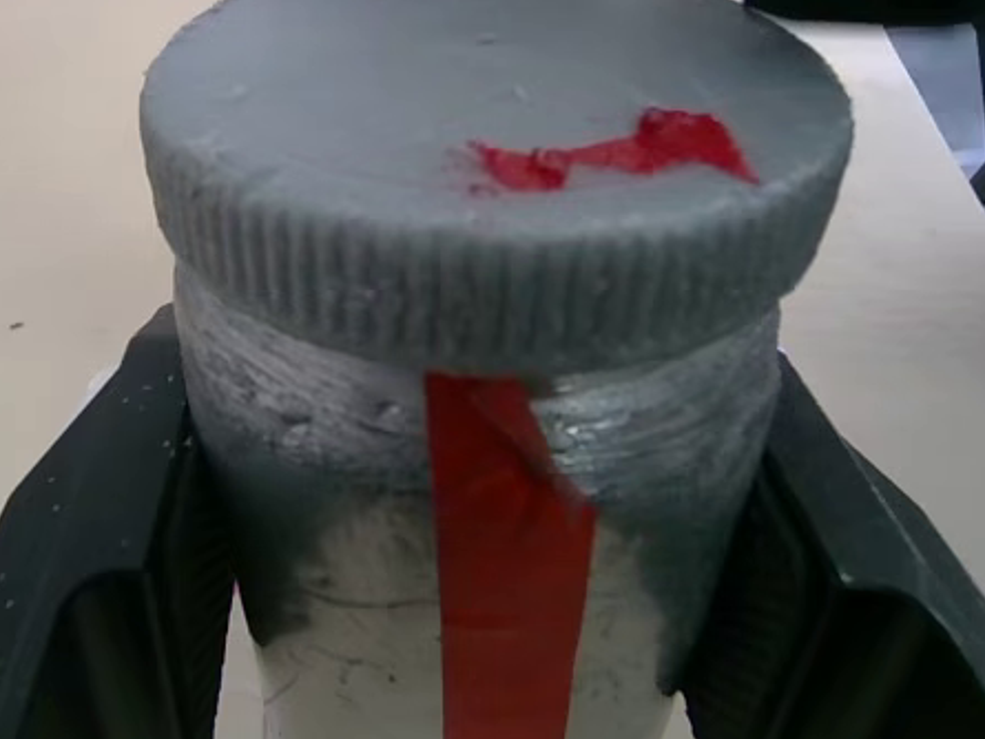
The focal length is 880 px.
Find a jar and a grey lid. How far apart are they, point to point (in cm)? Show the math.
Jar: at (324, 653), depth: about 6.8 cm
Grey lid: at (490, 144), depth: about 5.6 cm
Offset across the image: about 4.0 cm
Depth offset = 6.8 - 5.6 = 1.2 cm
Distance = sqrt(offset across the image^2 + depth offset^2) = sqrt(4.0^2 + 1.2^2) = 4.2 cm
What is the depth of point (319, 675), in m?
0.070
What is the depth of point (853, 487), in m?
0.062
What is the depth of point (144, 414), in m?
0.069
